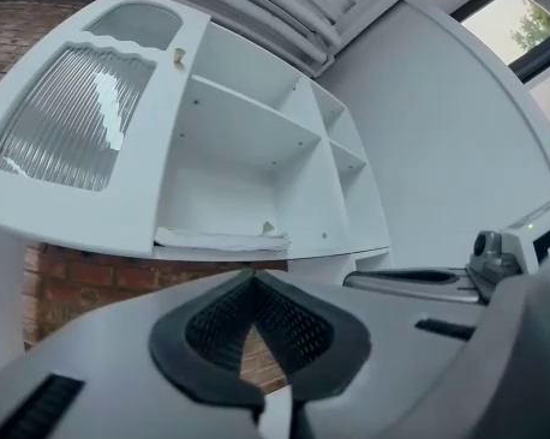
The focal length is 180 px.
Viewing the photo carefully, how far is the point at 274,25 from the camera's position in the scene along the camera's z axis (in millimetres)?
697

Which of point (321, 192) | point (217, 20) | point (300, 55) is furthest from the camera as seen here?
point (300, 55)

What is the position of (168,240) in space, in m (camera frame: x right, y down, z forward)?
(-0.112, 0.026, 0.176)

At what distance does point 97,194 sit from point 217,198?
37.0cm

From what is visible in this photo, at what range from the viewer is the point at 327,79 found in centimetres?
121.3

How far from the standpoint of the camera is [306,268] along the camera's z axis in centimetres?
52.6

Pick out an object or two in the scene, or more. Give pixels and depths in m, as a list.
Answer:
- book (221,239): 0.210 m

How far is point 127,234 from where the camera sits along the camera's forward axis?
0.15m

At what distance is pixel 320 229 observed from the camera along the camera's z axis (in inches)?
19.03

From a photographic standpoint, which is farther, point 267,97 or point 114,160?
point 267,97

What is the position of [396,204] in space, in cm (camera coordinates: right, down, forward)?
(63.5, -5.7, 87.0)

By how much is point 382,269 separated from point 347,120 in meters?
0.64

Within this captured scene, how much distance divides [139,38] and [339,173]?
76.7cm

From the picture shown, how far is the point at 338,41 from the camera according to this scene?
2.706 feet

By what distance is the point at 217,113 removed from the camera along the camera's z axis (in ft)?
1.14

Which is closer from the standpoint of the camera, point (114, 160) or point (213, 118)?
point (114, 160)

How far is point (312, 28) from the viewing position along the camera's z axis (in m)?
0.73

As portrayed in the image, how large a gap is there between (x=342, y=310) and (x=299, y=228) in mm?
476
